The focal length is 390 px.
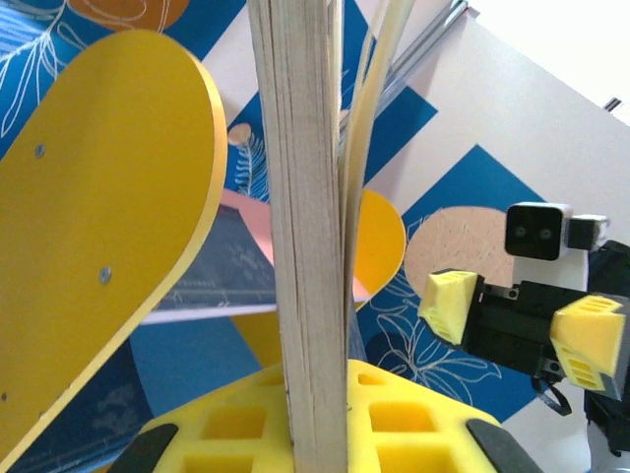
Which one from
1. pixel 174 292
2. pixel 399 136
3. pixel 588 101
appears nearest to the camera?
pixel 174 292

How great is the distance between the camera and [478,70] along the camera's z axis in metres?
0.799

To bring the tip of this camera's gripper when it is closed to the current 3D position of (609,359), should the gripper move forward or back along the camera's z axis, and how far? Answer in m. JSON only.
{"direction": "forward", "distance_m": 0.112}

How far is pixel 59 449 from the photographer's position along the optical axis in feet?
1.218

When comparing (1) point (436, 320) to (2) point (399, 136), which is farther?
(2) point (399, 136)

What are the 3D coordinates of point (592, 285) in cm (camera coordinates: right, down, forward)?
(23.9, 4.3, 33.1)

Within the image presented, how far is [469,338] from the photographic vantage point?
12.15 inches

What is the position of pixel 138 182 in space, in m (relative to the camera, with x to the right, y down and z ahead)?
(-0.113, -0.034, 0.246)

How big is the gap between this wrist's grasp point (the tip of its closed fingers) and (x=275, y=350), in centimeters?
69.0

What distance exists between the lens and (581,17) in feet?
6.703

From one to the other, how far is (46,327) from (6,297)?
0.055 m

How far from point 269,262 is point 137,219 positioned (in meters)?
0.187

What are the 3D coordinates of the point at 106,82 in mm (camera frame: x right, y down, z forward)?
(-148, -109, 273)

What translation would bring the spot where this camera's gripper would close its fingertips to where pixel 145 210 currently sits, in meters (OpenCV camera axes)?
(-0.108, -0.051, 0.147)

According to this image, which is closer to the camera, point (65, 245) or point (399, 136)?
point (65, 245)

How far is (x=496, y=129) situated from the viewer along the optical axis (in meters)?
0.771

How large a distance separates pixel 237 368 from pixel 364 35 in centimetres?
66.0

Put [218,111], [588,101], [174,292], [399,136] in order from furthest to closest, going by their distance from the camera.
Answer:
1. [399,136]
2. [588,101]
3. [174,292]
4. [218,111]

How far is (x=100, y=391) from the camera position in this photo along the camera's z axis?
43.9 centimetres

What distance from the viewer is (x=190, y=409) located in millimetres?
68

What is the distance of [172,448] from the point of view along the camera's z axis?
0.187 feet

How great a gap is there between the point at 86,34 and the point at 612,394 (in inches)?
23.76

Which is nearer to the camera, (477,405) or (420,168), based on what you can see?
(477,405)

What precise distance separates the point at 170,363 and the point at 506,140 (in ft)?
2.390

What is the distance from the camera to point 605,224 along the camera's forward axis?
11.57 inches

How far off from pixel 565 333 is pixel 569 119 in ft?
2.192

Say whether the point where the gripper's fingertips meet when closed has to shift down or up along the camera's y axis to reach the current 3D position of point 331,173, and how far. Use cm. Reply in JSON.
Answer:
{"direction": "up", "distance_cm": 4.3}
